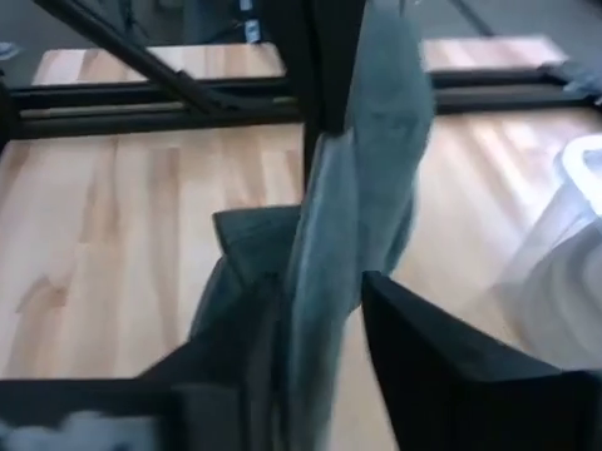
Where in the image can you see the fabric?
(360, 188)

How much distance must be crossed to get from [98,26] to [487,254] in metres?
0.42

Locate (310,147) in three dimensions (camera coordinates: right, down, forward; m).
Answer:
(0.003, -0.024, 0.123)

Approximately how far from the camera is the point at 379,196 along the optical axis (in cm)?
15.8

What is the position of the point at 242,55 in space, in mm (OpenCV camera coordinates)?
(-83, -241, 574)

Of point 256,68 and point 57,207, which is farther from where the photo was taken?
point 256,68

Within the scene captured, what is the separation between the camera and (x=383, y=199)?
0.16 meters

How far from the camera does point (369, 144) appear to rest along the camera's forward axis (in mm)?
150

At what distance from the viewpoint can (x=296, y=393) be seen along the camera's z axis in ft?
0.35

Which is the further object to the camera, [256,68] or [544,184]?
[256,68]

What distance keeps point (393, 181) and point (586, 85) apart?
54.1 cm

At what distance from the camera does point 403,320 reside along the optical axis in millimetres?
78

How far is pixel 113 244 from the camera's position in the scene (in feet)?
1.20

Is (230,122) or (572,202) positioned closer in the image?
(572,202)

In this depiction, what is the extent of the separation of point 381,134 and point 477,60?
548 millimetres

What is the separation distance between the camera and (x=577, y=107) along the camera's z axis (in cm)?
55.1

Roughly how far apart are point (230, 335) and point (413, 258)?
331mm

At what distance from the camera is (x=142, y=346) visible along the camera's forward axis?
309 millimetres
